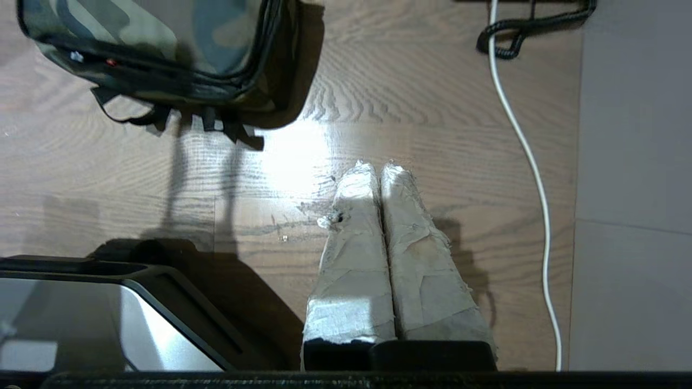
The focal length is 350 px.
- the spot at pixel 484,274 z-depth: 58.6 centimetres
- the spot at pixel 527,169 z-depth: 57.8 centimetres
- the spot at pixel 252,201 z-depth: 58.8 centimetres
- the spot at pixel 612,105 z-depth: 50.1 centimetres
